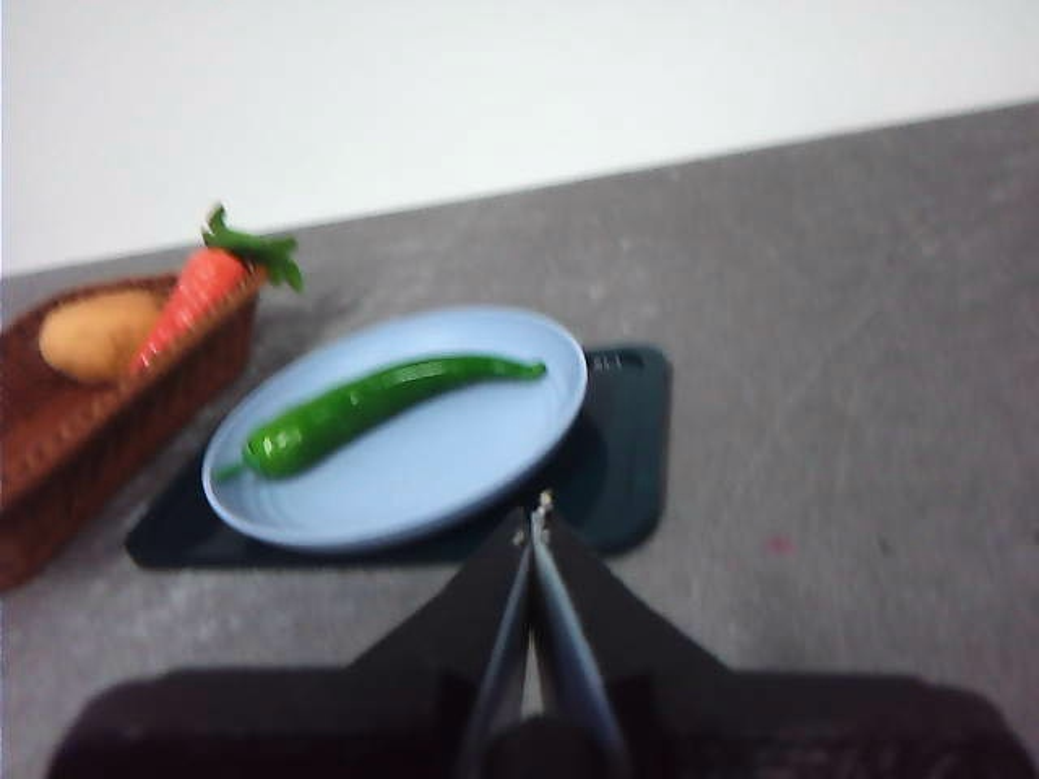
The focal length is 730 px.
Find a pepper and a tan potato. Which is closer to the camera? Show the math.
Pepper: at (286, 445), depth ≈ 36.8 cm
Tan potato: at (91, 336), depth ≈ 47.5 cm
Compare the depths: 36.8 < 47.5
Closer: pepper
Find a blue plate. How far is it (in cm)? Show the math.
Location: (431, 466)
Edge pixels: (208, 500), (583, 363)
Span in the image = sqrt((583 - 208)^2 + (500 - 363)^2) = 399 px
True span ≈ 18.9 cm
Depth = focal length * true span / span in the image = 730 * 18.9 / 399 = 34.6 cm
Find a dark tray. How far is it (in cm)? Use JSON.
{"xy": [604, 474], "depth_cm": 33.4}
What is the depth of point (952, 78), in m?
0.630
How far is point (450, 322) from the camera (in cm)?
44.6
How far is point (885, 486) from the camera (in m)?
0.294
